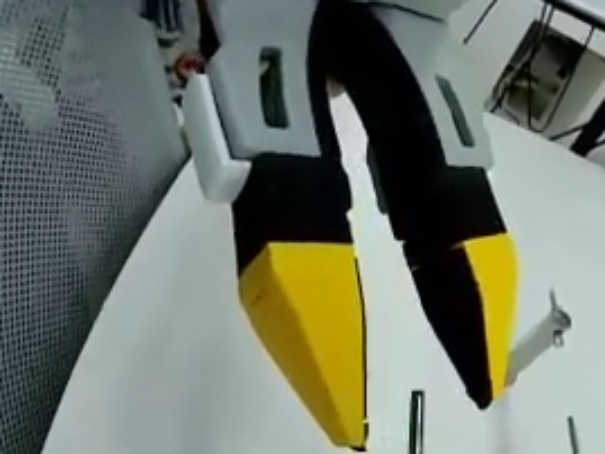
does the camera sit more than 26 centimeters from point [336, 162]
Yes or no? No
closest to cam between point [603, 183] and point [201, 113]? Point [201, 113]
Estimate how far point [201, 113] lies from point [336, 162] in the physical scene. About 3.5 centimeters
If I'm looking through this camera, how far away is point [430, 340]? About 26.6 centimeters
